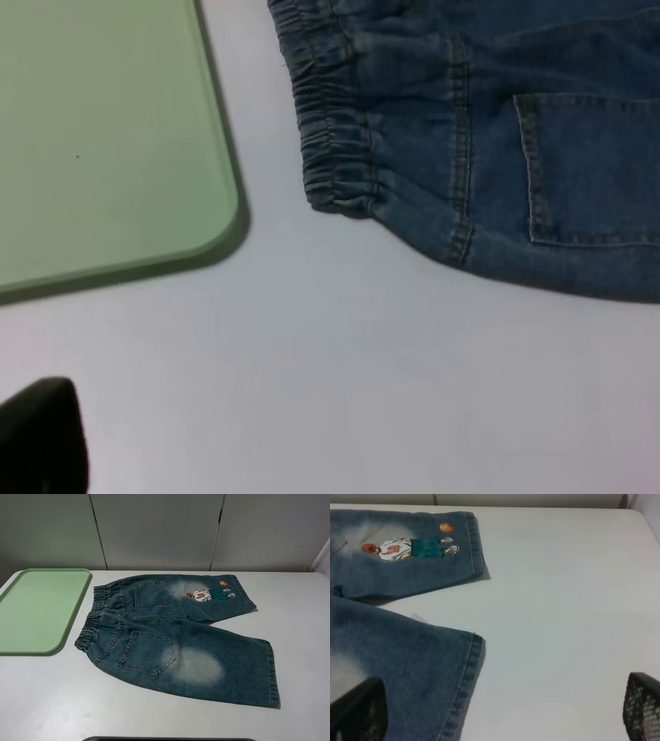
Of the two, pixel (633,380) and pixel (167,83), which is closest to the camera? Answer: The closer one is pixel (633,380).
Of the two, pixel (380,309) and the shorts located at (506,107), which is closest to the camera? Answer: The closer one is pixel (380,309).
Of the two, pixel (555,31) and pixel (258,334), which is closest to the camera? Answer: The closer one is pixel (258,334).
Please report the distance between the lens and pixel (643,229). Answer: I'd estimate 415 millimeters.
Range to pixel (393,159)? Answer: 434 millimeters from the camera.
